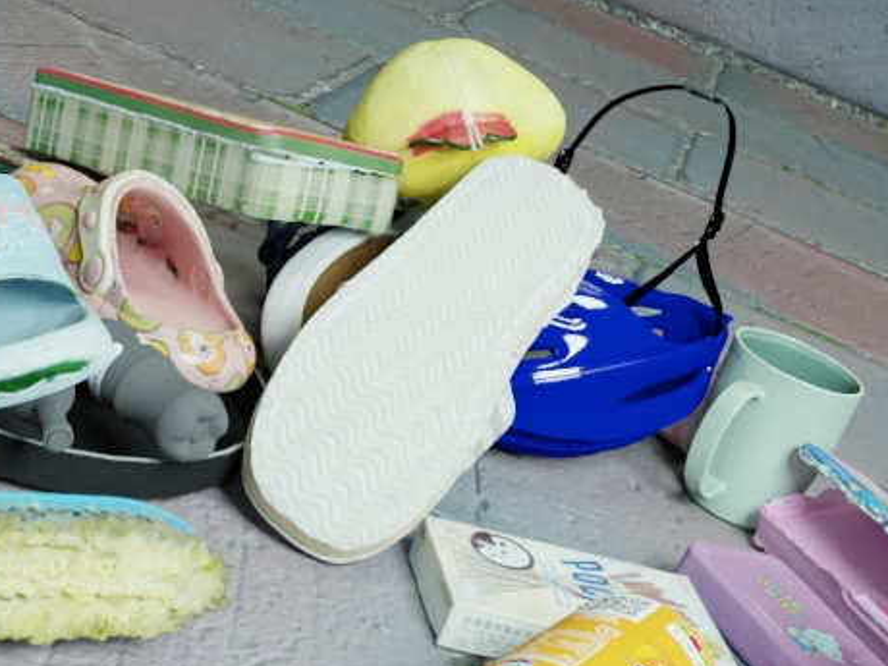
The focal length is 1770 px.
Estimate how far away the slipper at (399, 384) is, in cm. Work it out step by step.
Opposite edges: (584, 189), (271, 527)
Physical size across the view ≈ 23.6 cm
Size in pixels = √((584 − 271)² + (527 − 189)²) = 461 px
Distance from the camera = focal length × physical size / size in pixels = 1770 × 23.6 / 461 = 90.6 cm
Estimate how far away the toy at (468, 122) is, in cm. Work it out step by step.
Opposite edges: (402, 201), (535, 74)
Physical size across the view ≈ 11.0 cm
Size in pixels = √((535 − 402)² + (201 − 74)²) = 184 px
Distance from the camera = focal length × physical size / size in pixels = 1770 × 11.0 / 184 = 105.8 cm
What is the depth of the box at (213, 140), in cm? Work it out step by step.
Opposite edges: (30, 109), (398, 202)
Physical size across the view ≈ 21.1 cm
Size in pixels = √((398 − 30)² + (202 − 109)²) = 380 px
Distance from the camera = focal length × physical size / size in pixels = 1770 × 21.1 / 380 = 98.3 cm
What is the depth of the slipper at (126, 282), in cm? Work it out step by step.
Opposite edges: (16, 170), (253, 374)
Physical size across the view ≈ 16.1 cm
Size in pixels = √((253 − 16)² + (374 − 170)²) = 313 px
Distance from the camera = focal length × physical size / size in pixels = 1770 × 16.1 / 313 = 91.0 cm
